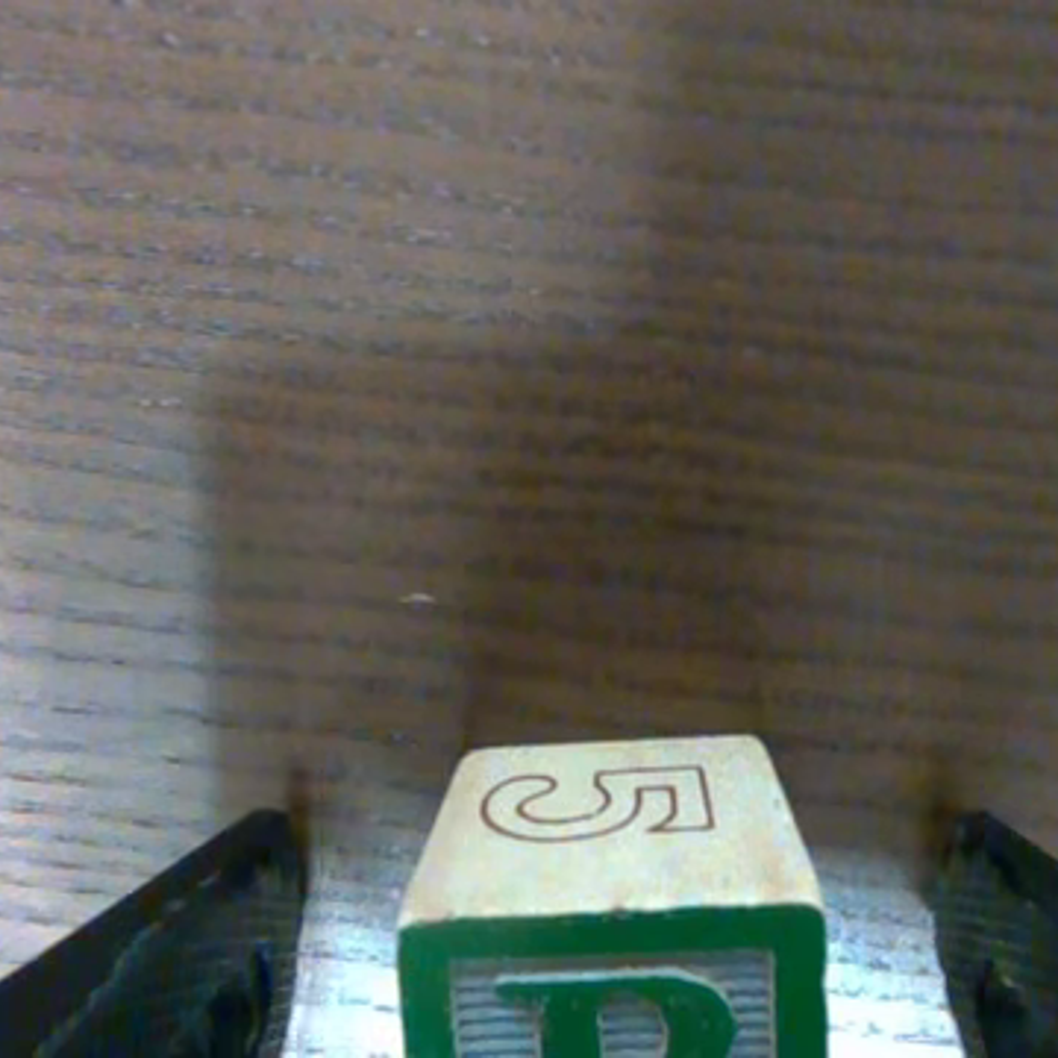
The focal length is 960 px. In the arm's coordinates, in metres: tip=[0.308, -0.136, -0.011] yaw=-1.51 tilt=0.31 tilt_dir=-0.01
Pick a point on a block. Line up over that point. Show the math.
Block: at (612, 912)
Going straight down, the gripper lands at: (599, 867)
Error right in the image ≈ 0.000 m
Error up in the image ≈ 0.013 m, ignoring height (the point only appears below the landing spot because of the viewpoint)
Image right, in the arm's axes = (cos(yaw), sin(yaw)) = (cos(-1.51), sin(-1.51)) = (0.061, -0.998)
Image up, in the arm's axes = (-sin(yaw), cos(yaw)) = (0.998, 0.061)
Move = error right × image right + error up × image up = 0.000 × (0.061, -0.998) + 0.013 × (0.998, 0.061) = (0.013, 0.001) m
Goal = tip + move = (0.308, -0.136) + (0.013, 0.001) = (0.321, -0.135) m
Distance to move = √(0.013² + 0.001²) = 0.013 m
Lined up before the move (within 0.02 m)? 0.013 < 0.02, so yes
